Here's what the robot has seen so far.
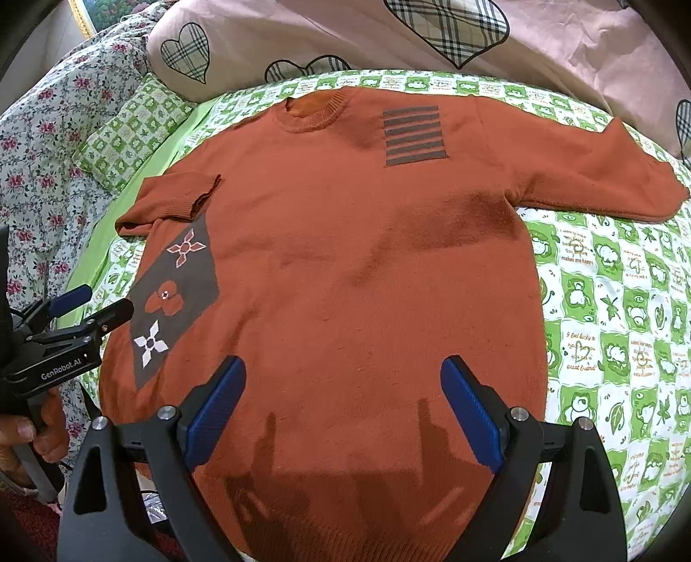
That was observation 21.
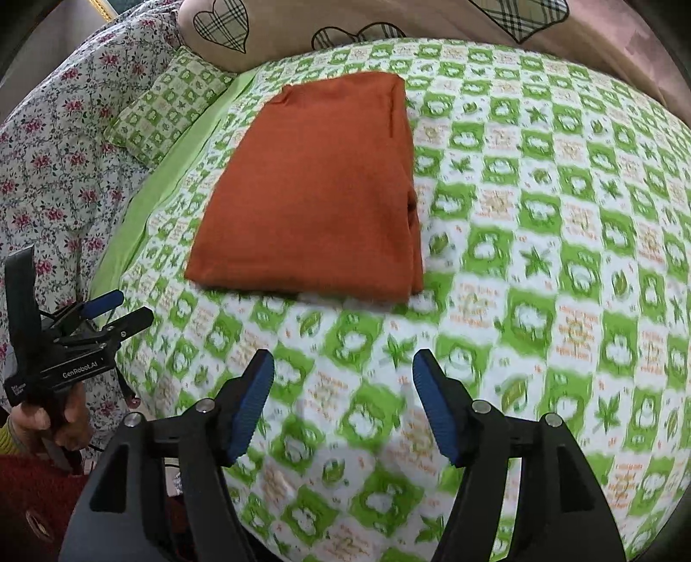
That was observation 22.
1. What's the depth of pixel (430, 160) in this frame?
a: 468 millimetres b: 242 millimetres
b
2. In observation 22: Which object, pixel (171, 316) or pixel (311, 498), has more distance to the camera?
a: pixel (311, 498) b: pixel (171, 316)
b
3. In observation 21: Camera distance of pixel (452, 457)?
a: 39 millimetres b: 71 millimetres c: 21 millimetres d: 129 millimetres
d
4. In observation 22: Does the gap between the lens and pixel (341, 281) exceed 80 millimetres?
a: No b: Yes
b
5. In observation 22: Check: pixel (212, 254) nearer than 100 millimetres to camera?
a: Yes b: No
b
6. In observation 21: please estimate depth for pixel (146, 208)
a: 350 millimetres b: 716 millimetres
a
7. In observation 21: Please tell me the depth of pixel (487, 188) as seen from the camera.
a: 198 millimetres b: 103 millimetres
a
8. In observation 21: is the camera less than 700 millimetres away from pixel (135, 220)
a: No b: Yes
b
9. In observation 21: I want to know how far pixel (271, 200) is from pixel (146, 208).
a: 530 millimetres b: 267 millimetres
b
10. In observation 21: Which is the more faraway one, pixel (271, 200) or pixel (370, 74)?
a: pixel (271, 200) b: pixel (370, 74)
b
